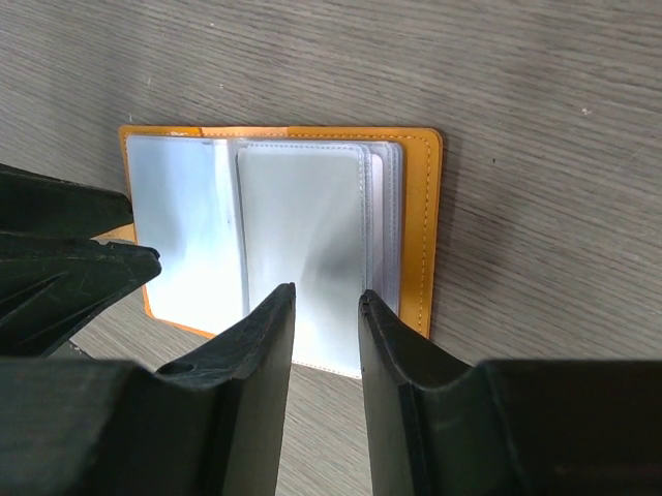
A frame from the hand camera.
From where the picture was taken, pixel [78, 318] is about 6.4 inches away.
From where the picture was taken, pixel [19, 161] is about 10.0 inches away.
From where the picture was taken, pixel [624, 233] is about 4.6 inches away.
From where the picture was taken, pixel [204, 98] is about 6.8 inches away.
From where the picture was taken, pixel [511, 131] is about 4.8 inches away.
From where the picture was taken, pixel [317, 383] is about 7.4 inches away.
